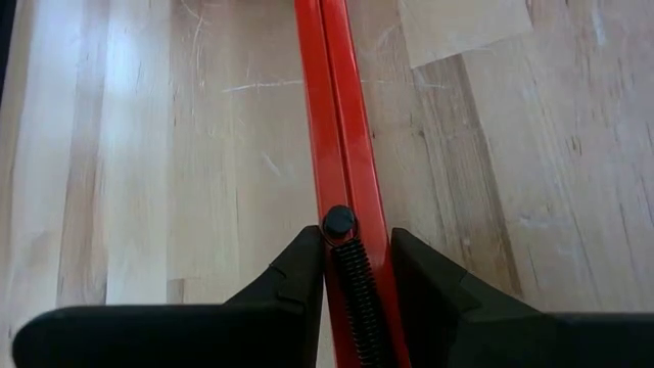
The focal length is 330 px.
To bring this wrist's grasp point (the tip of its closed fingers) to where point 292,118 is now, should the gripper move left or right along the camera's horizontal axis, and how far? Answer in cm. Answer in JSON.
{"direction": "left", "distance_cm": 2.7}

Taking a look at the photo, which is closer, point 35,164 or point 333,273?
point 333,273

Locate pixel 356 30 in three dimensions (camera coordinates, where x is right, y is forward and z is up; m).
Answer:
(0.012, 0.147, 0.070)

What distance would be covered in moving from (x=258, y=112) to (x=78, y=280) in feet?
0.485

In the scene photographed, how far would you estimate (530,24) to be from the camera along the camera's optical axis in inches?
4.68

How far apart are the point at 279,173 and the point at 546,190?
103mm

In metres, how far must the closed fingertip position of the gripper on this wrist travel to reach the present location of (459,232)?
0.036

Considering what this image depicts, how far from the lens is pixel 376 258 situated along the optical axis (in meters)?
0.095

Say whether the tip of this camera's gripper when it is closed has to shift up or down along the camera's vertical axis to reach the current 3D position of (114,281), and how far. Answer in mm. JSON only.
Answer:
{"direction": "down", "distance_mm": 33}

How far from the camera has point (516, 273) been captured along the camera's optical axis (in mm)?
106

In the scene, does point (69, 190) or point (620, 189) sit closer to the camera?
point (620, 189)

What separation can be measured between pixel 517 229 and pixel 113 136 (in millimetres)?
218

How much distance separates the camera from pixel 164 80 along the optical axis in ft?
0.626

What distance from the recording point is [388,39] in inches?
5.52

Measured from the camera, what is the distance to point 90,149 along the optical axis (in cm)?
20.5

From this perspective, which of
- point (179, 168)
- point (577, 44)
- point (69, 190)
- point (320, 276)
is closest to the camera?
point (320, 276)

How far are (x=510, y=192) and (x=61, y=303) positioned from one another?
0.244m

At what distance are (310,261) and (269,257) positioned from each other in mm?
68

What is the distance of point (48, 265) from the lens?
20.5cm

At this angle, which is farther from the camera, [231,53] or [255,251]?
[231,53]

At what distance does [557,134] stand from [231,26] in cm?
16.4

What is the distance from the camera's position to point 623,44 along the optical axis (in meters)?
0.107

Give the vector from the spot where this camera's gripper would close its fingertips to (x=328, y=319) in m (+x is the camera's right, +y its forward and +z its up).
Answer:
(-0.011, 0.017, -0.031)

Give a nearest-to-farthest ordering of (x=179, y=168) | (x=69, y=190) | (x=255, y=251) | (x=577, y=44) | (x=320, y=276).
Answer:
(x=320, y=276) → (x=577, y=44) → (x=255, y=251) → (x=179, y=168) → (x=69, y=190)

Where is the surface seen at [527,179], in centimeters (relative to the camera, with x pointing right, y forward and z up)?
(6.6, 11.0, 0.3)

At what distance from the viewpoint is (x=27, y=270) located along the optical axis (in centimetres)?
21.3

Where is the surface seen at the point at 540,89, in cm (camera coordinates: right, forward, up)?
(7.3, 11.3, 3.4)
